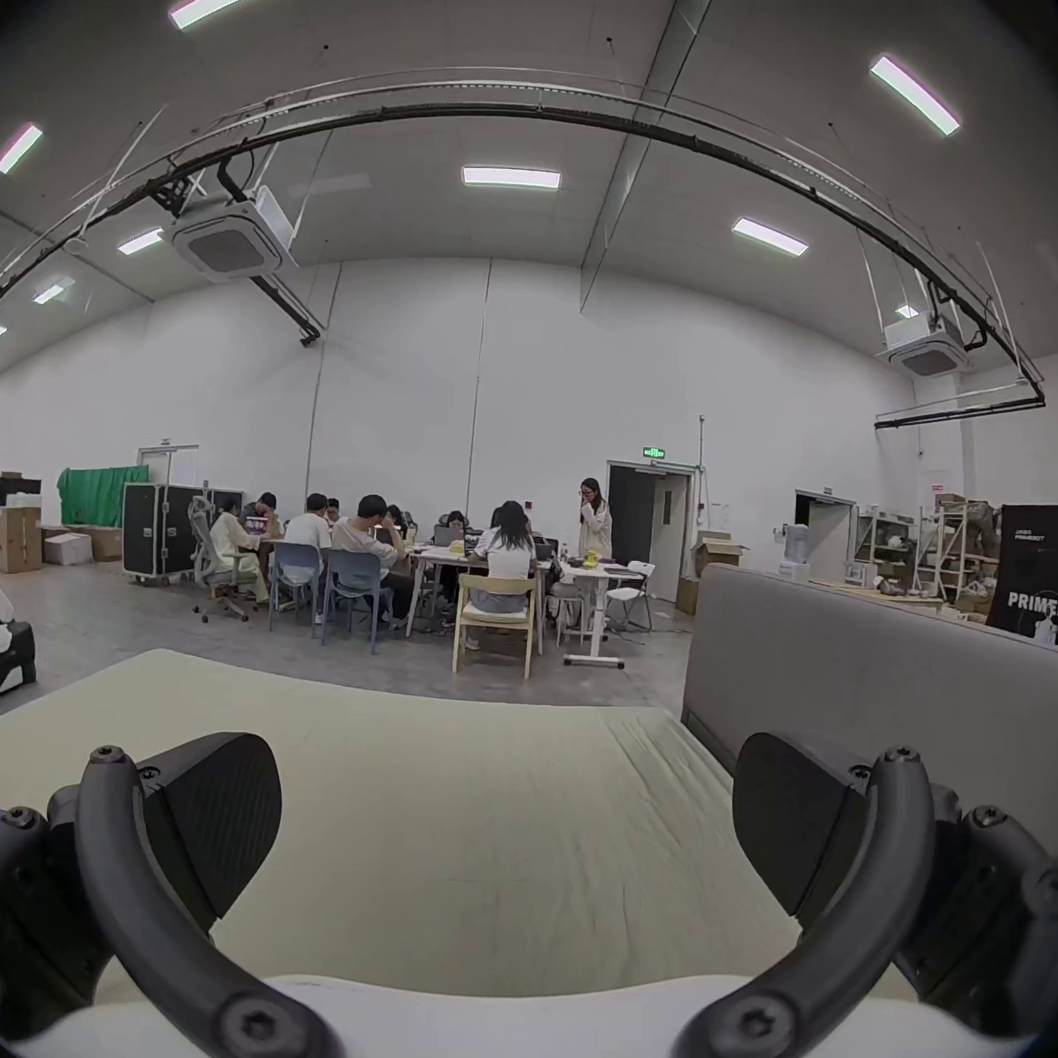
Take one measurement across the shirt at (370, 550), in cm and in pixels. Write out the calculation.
Physical span ≈ 53.9 cm
Endpoints: (333, 527), (392, 565)
Span in pixels = sqrt((392 - 333)^2 + (565 - 527)^2) = 70 px
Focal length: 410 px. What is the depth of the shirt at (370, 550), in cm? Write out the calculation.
Depth = focal length * physical span / span in pixels = 410 * 53.9 / 70 = 315.7 cm
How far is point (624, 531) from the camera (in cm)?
674.7
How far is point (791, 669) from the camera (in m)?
0.707
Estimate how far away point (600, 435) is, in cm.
593.9
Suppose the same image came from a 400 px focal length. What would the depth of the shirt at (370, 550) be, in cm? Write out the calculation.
Depth = focal length * physical span / span in pixels = 400 * 53.9 / 70 = 308.0 cm
